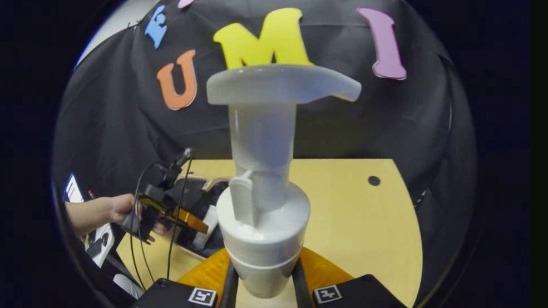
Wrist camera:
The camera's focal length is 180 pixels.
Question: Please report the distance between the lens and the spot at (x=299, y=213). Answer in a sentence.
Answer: The spot at (x=299, y=213) sits about 77 mm away.

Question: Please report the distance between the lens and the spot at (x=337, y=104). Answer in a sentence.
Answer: The spot at (x=337, y=104) sits about 666 mm away.

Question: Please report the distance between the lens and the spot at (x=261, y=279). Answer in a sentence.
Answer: The spot at (x=261, y=279) sits about 86 mm away.

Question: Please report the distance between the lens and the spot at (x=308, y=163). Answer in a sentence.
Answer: The spot at (x=308, y=163) sits about 791 mm away.

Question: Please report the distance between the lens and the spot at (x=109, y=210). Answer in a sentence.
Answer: The spot at (x=109, y=210) sits about 251 mm away.

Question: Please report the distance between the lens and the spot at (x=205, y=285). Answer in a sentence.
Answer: The spot at (x=205, y=285) sits about 69 mm away.

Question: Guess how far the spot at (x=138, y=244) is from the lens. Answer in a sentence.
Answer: It's 478 mm away.

